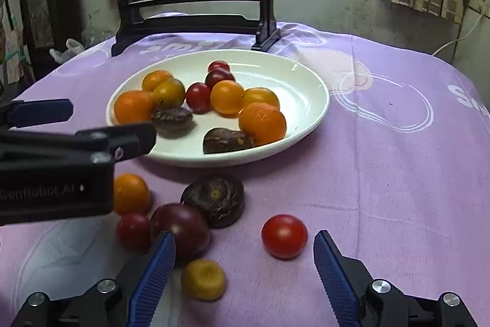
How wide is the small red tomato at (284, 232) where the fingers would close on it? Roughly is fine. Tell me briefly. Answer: Around 3 cm, I'd say.
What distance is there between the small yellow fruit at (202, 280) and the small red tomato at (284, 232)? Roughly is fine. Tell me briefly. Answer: Around 6 cm.
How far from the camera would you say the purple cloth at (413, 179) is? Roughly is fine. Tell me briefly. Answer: Its depth is about 21 cm.
